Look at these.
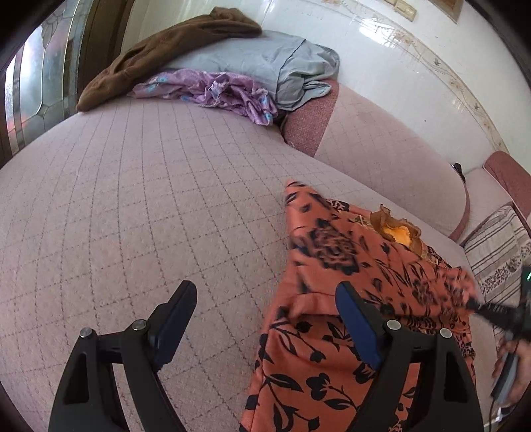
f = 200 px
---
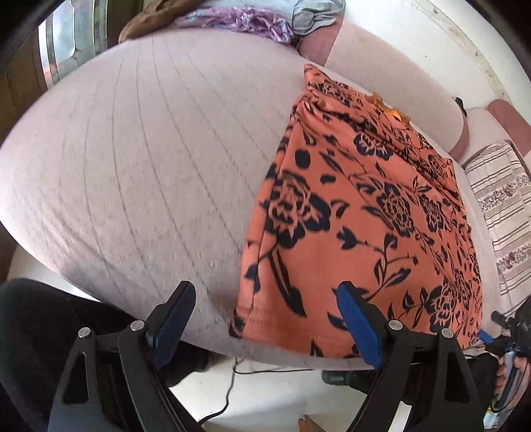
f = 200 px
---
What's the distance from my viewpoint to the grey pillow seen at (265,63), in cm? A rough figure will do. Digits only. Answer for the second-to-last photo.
36
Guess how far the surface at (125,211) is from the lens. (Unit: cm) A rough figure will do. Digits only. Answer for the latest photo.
13
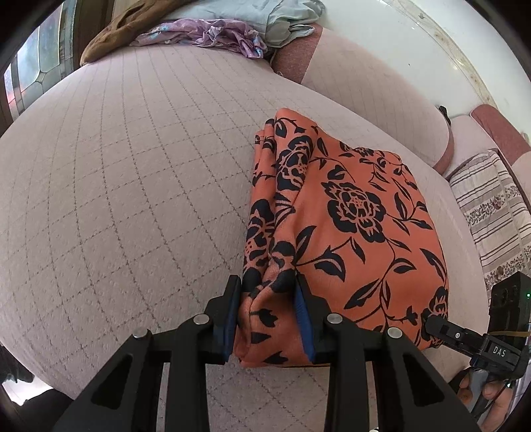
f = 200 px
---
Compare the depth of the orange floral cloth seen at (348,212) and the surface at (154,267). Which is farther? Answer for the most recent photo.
orange floral cloth seen at (348,212)
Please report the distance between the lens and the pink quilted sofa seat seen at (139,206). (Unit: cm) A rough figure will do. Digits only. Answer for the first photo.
19
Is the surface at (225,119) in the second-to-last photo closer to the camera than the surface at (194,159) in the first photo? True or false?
true
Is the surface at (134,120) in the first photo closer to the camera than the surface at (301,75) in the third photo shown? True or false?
true
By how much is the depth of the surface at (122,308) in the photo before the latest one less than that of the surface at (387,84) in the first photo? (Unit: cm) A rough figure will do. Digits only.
44
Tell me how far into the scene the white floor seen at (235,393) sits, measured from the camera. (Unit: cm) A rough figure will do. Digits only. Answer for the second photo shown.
49
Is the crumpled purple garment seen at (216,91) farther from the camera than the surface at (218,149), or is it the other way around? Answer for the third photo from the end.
crumpled purple garment seen at (216,91)
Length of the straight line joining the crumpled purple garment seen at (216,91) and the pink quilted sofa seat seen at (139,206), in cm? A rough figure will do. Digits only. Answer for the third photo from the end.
34
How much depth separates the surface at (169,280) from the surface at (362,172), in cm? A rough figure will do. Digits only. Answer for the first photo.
34
